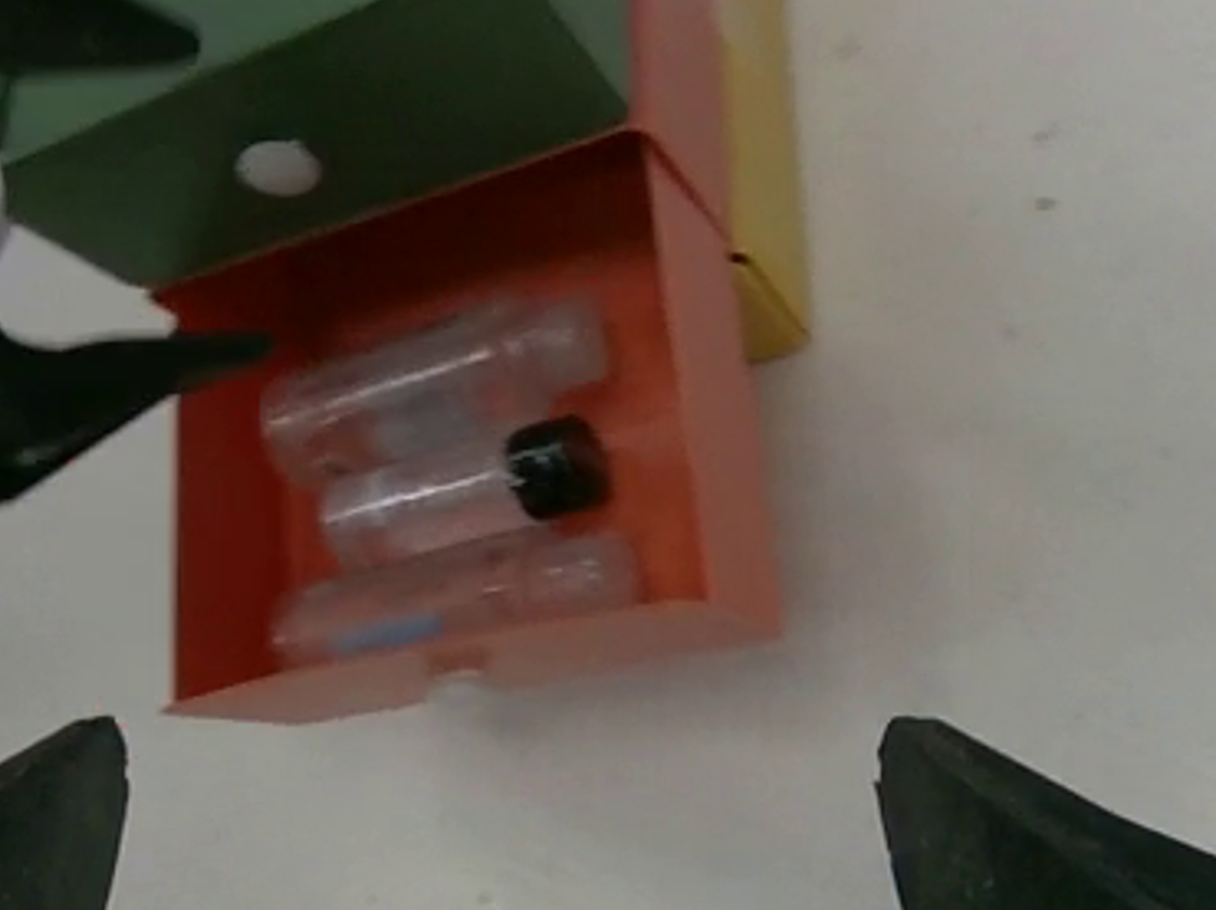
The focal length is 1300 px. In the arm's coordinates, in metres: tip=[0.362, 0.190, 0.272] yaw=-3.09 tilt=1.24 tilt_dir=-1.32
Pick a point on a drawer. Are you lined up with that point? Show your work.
Drawer: pixel (218, 507)
Where the gripper would land if lowered straight down: (985, 904)
Offset right in the picture: about -0.213 m
Offset up in the picture: about 0.135 m
Picture right, in the arm's axes = (cos(yaw), sin(yaw)) = (cos(-3.09), sin(-3.09)) = (-0.999, -0.052)
Picture up, in the arm's axes = (-sin(yaw), cos(yaw)) = (0.052, -0.999)
Move = offset right * picture right + offset up * picture up = -0.213 * (-0.999, -0.052) + 0.135 * (0.052, -0.999) = (0.220, -0.124) m
New position = tip + move = (0.362, 0.190) + (0.220, -0.124) = (0.582, 0.066) m
Length of the move = sqrt(0.220^2 + (-0.124)^2) = 0.253 m
Lined up (within 0.02 m)? 0.253 >= 0.02, so no
